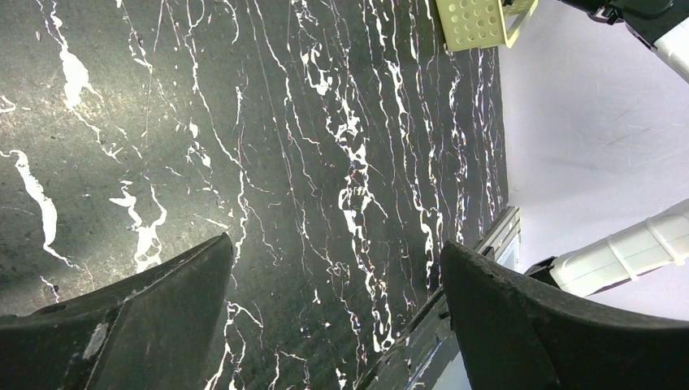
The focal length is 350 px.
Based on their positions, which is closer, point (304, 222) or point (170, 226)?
point (170, 226)

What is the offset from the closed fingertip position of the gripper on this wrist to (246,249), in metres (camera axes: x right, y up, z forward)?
(-0.068, -0.020, 0.119)

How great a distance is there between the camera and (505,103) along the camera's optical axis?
0.74 meters

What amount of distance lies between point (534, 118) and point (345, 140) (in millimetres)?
567

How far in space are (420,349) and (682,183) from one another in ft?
1.88

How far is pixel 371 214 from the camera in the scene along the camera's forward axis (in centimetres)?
39.0

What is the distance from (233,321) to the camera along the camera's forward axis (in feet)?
0.86

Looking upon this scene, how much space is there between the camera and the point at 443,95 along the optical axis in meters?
0.51

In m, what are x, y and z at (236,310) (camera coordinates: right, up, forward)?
(-0.077, -0.085, 0.264)

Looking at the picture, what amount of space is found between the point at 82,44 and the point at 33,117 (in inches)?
1.83

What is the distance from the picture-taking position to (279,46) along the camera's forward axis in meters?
0.28

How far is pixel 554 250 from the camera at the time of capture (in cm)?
80.1

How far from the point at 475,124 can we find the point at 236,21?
1.563ft

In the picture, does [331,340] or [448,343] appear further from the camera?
[448,343]

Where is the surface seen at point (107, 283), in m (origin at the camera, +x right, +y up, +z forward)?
(-0.132, -0.049, 0.199)

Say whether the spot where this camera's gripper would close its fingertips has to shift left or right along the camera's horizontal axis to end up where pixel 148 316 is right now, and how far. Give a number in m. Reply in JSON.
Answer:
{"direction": "left", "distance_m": 0.045}

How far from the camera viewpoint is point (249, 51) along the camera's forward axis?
0.861ft

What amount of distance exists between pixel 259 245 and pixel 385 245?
18.1cm

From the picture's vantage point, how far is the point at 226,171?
253 millimetres

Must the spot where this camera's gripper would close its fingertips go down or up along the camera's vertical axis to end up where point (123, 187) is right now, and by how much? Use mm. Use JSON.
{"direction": "up", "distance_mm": 25}

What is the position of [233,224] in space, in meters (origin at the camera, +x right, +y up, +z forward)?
(-0.077, -0.019, 0.259)

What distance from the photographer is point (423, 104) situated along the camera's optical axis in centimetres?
46.8

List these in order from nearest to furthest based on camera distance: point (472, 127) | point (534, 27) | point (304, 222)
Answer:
point (304, 222)
point (472, 127)
point (534, 27)

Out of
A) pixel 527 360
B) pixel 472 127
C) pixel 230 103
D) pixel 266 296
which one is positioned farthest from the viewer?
pixel 472 127

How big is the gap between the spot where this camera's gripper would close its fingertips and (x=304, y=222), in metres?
0.17

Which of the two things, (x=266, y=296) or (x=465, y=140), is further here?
(x=465, y=140)

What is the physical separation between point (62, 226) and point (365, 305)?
290 millimetres
